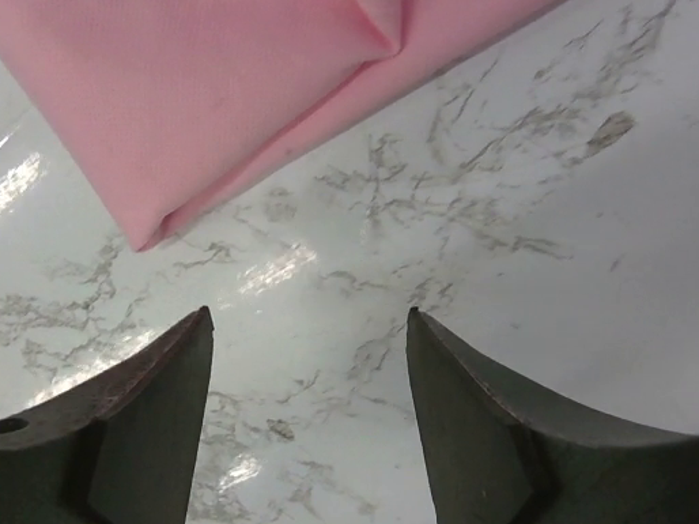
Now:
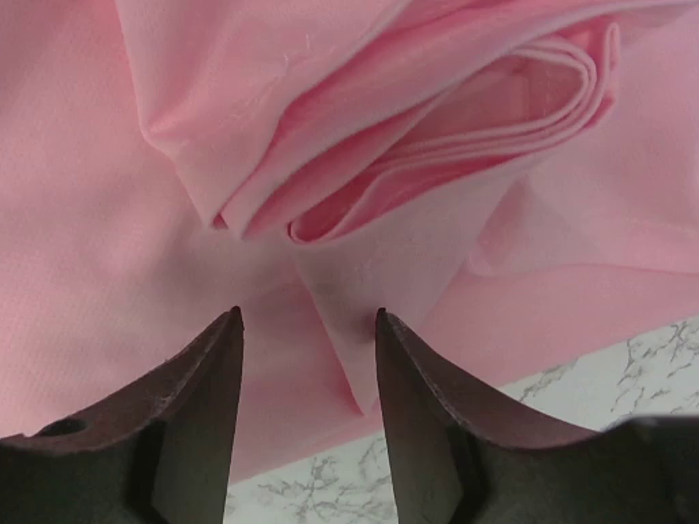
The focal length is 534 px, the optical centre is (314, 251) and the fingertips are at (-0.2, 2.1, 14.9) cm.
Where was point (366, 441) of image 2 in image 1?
[427, 105]
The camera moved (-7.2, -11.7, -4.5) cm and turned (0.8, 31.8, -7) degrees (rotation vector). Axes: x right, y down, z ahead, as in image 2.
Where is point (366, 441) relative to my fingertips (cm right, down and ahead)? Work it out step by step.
In image 1: (427, 105)
Lens distortion: small
Corrected for the turn = (427, 105) rotated by (-0.8, -31.8, 7) degrees = (140, 105)
Parallax in y = 105 - 441 = -336 px
Pixels from centre = 105 - 251 = -146 px
Depth = (focal length * move down - pixels from centre * move ahead) / parallax = (534 * (-11.7) - (-146) * (-4.5)) / (-336) = (-6247.8 - 657) / (-336) = -6904.8 / (-336) = 20.6 cm
Right of the camera = (x - centre x) * depth / focal length = (366 - 314) * 20.6 / 534 = 2.0 cm
Down from the camera = (y - centre y) * depth / focal length = (441 - 251) * 20.6 / 534 = 7.3 cm
From the fingertips = (right, down, depth) - fingertips = (2.0, 7.3, 20.6) - (-0.2, 2.1, 14.9) = (2.2, 5.2, 5.7) cm
Between the fingers? no
